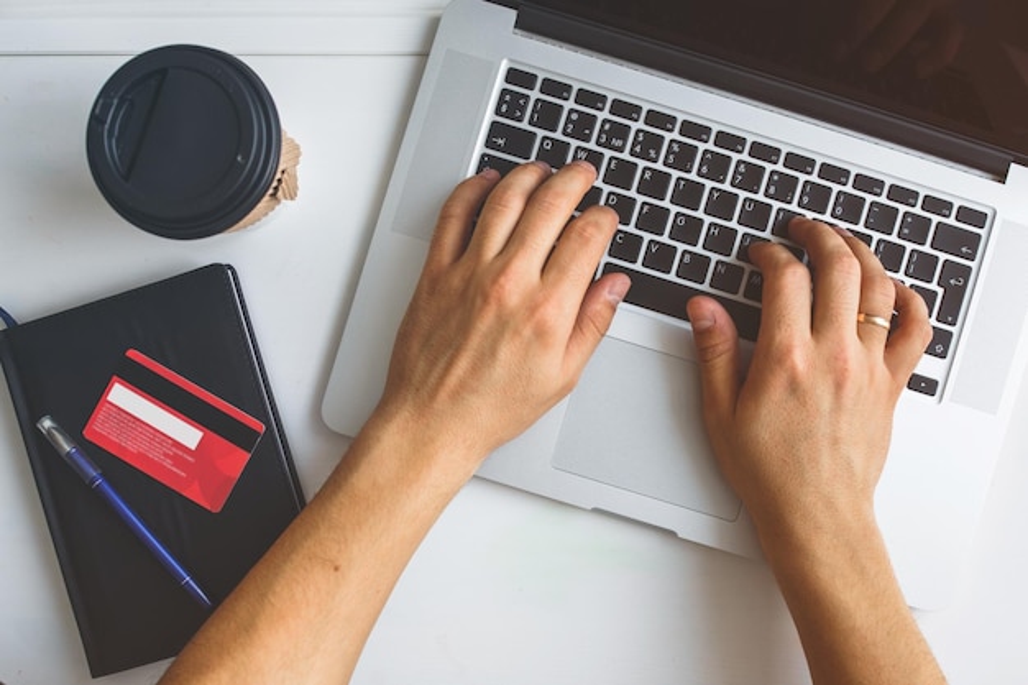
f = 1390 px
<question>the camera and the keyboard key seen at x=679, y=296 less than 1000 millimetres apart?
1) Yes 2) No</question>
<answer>1</answer>
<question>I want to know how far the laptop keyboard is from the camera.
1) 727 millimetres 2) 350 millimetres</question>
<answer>1</answer>
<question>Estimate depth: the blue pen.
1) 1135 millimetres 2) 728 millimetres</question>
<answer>2</answer>
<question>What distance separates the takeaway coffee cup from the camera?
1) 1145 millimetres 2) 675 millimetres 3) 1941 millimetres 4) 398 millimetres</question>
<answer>2</answer>
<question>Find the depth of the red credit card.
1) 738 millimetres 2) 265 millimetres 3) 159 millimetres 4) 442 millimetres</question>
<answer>1</answer>
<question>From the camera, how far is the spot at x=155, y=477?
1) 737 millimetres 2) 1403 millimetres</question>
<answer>1</answer>
